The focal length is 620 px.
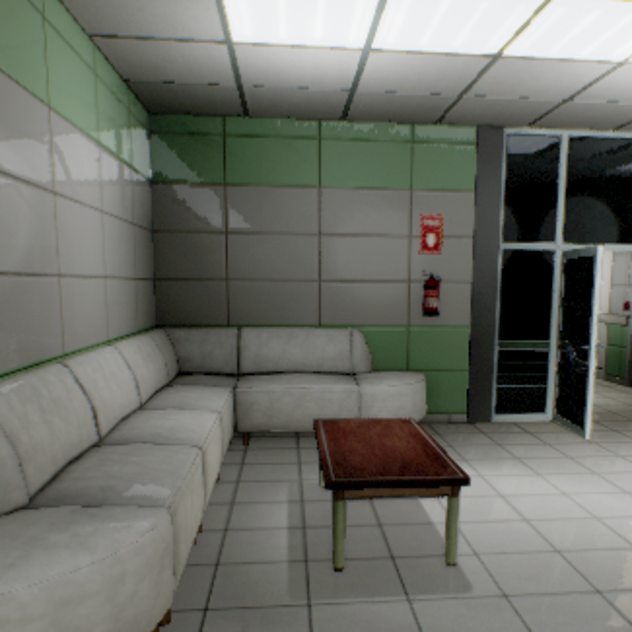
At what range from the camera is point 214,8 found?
4.22 meters

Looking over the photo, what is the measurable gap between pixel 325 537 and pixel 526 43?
3721 mm

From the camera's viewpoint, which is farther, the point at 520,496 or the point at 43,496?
the point at 520,496

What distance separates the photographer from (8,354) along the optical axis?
326cm

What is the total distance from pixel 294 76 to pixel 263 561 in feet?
12.9

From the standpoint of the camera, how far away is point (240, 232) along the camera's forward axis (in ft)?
22.5

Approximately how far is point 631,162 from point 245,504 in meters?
5.77

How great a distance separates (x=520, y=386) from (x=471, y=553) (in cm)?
393

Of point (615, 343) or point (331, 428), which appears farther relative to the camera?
point (615, 343)

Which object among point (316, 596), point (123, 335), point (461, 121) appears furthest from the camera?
point (461, 121)

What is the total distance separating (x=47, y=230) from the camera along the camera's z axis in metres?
3.86

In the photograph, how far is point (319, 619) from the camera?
9.23ft

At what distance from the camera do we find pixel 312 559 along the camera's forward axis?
3.47 m

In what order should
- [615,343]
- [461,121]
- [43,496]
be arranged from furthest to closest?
[615,343] → [461,121] → [43,496]

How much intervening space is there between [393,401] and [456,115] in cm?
299

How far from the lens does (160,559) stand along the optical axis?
8.36 feet

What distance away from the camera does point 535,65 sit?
502 centimetres

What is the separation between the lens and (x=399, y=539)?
3727 millimetres

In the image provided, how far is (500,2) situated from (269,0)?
1.42 meters

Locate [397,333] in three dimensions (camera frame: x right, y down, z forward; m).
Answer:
(0.94, 0.22, 6.99)

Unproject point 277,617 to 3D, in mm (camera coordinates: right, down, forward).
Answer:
(-181, 1438, 2840)

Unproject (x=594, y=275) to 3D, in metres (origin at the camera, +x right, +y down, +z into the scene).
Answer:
(2.81, -0.39, 6.16)

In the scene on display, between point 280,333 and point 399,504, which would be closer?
point 399,504
